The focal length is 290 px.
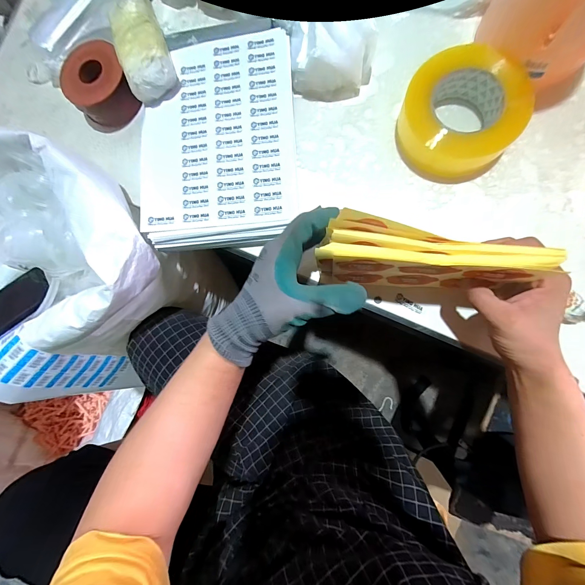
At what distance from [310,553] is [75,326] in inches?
14.72

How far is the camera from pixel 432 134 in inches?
13.87

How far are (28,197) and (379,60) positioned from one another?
1.792ft

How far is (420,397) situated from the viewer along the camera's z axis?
2.663ft

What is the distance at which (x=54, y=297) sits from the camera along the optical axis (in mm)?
422

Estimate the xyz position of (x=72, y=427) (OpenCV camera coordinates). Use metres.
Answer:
(-0.832, 0.512, 1.090)

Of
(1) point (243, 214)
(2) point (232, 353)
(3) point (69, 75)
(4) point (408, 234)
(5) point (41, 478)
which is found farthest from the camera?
(5) point (41, 478)

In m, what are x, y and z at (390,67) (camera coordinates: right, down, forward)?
(0.134, -0.309, 0.395)

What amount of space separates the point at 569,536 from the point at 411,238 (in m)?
0.33

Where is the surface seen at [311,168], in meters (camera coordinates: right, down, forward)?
(0.027, -0.173, 0.401)

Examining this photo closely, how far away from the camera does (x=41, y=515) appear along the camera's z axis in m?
0.45

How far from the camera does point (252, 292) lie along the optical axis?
269 millimetres

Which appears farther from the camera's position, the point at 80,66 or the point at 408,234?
the point at 80,66

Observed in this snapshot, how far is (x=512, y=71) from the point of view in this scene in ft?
1.04

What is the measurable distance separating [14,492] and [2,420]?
2.667ft

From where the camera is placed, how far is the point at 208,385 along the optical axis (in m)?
0.28

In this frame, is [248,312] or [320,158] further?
[320,158]

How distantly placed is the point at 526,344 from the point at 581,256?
172 millimetres

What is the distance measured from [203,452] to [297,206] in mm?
298

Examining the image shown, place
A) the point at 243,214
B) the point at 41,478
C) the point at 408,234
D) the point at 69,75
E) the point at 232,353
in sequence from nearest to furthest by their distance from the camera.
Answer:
the point at 408,234, the point at 232,353, the point at 243,214, the point at 69,75, the point at 41,478

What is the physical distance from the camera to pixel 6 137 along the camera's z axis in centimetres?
37.1

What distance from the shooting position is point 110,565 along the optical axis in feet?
0.73

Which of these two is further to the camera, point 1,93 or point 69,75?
point 1,93
